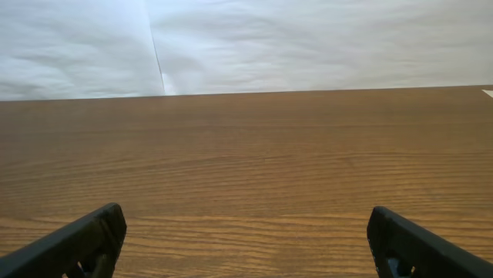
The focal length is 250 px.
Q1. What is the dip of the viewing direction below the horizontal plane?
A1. about 33°

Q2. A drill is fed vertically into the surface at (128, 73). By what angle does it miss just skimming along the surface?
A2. about 1°

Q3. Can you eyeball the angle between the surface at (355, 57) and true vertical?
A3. about 1°

